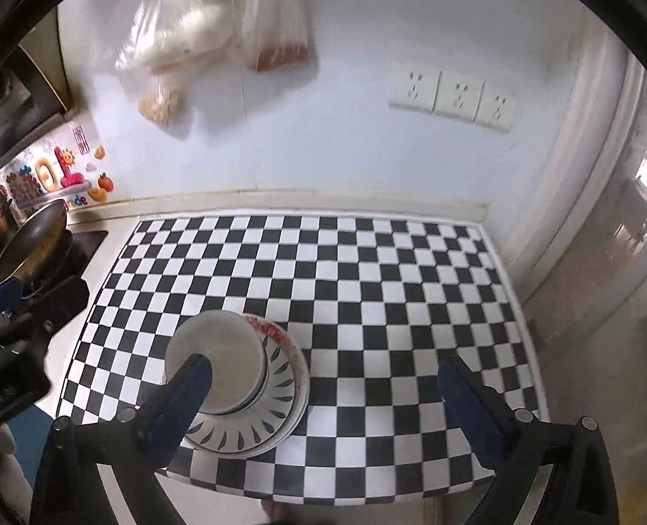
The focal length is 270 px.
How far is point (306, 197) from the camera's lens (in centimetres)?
55.5

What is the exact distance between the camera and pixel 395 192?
0.537 meters

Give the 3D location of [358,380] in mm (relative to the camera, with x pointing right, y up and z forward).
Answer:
(48, -161, 350)

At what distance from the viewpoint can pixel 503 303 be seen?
0.427 meters

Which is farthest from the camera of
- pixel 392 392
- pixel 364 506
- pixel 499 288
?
pixel 499 288

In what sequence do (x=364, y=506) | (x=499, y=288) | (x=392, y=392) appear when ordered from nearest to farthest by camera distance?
(x=364, y=506), (x=392, y=392), (x=499, y=288)

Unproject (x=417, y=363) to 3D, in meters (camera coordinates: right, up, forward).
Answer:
(0.137, -0.146, 0.364)

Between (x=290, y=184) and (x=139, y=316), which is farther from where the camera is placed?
(x=290, y=184)

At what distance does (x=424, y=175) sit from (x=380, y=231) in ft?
0.473

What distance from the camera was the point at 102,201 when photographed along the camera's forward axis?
1.830ft

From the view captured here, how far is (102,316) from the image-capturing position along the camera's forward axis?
0.396m

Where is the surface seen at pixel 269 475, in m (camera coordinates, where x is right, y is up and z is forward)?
(-0.068, -0.258, 0.255)

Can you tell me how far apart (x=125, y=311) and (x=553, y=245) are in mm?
874

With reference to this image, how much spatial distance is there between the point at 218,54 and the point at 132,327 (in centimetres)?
47.7

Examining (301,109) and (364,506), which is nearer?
(364,506)

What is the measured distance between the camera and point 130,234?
542mm

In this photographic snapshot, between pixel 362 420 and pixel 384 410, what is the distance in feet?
0.108

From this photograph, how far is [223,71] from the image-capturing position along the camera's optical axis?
1.145ft

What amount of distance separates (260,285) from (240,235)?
0.441ft

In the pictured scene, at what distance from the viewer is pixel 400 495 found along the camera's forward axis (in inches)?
9.43

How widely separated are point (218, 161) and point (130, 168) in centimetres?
23.5

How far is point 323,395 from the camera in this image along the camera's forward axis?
1.099 ft
